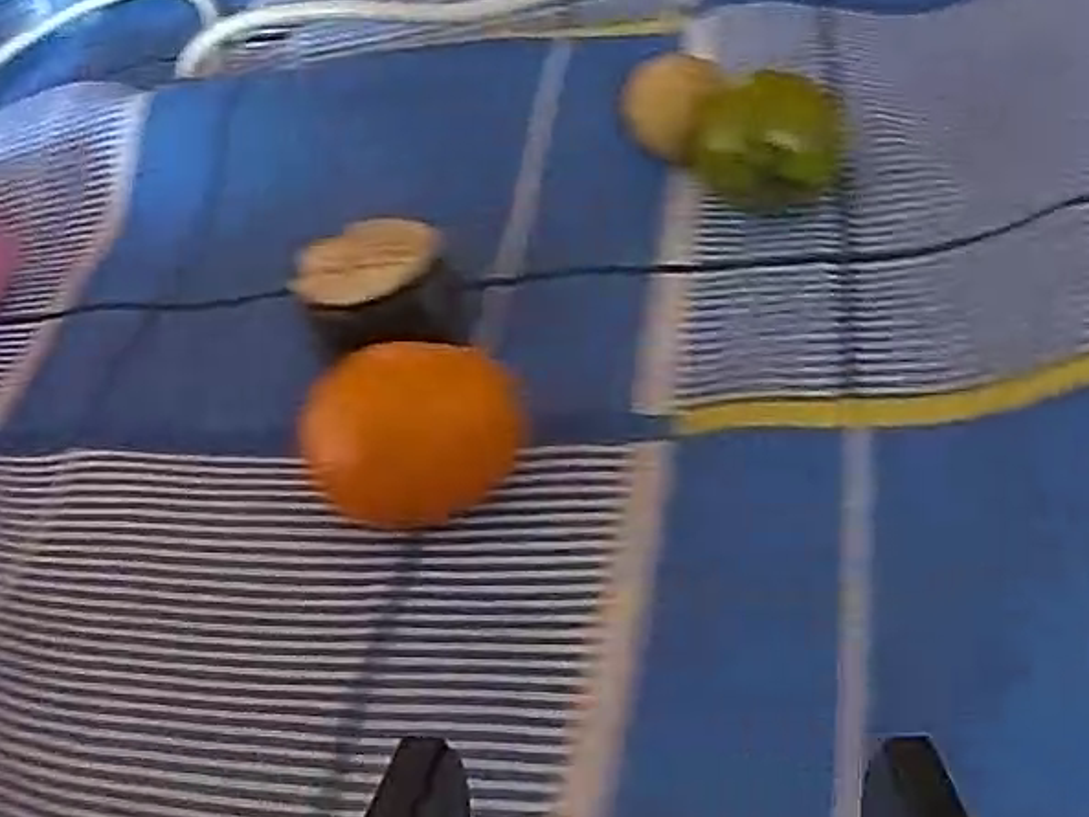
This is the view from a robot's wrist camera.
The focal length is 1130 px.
Is the measured width of the tangerine @ x=406, y=428 below 0.06 metres? Reply YES or NO.
YES
To reach the tangerine @ x=406, y=428, which way would the green fruit @ x=774, y=138 need to slide across the image, right or left?
left
Is the gripper opening of 0.02 metres too narrow to fit around the green fruit @ x=774, y=138? Reply YES or NO.
YES
If the robot picked up the small tan round fruit @ x=662, y=105 and carried it over to the tangerine @ x=406, y=428, would it move up or down in the image?
down
For the tangerine @ x=406, y=428, the stationary target, which direction must the small tan round fruit @ x=662, y=105 be moved horizontally in the image?
left
Which direction in the image, down or up, should the green fruit @ x=774, y=138 be moved toward the tangerine @ x=406, y=428?
down
